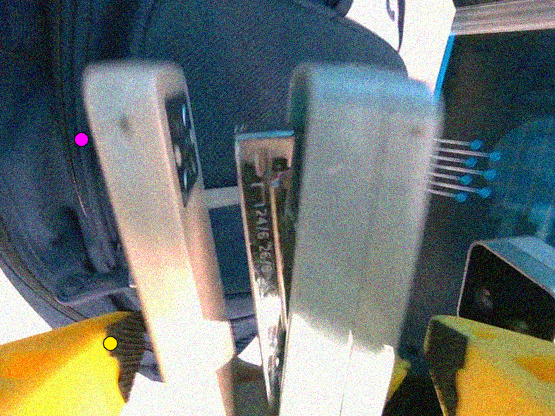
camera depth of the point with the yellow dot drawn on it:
7.8 cm
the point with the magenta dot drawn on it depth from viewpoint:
13.2 cm
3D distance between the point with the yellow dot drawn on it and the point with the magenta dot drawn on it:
8.9 cm
